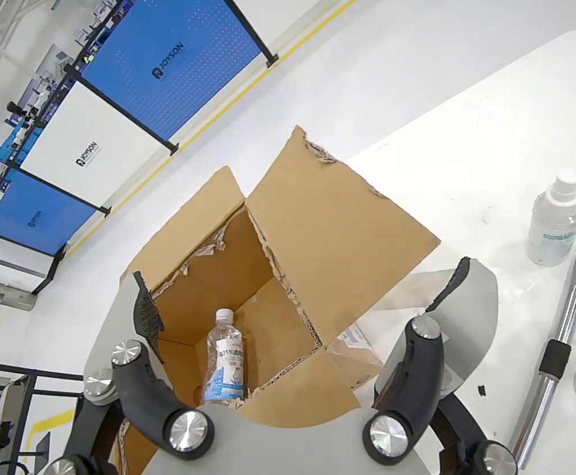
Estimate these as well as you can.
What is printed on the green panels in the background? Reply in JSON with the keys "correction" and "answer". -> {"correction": "The panels are blue and white, not green.", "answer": "JOYSON"}
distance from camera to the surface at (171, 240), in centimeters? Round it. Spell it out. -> Forty-seven centimetres.
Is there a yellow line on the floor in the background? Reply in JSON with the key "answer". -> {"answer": "yes"}
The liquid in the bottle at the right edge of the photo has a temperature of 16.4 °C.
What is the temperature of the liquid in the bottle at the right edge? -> The liquid in that bottle is at 16.4 °C.
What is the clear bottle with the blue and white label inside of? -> An open cardboard box
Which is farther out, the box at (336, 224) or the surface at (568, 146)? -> The surface at (568, 146).
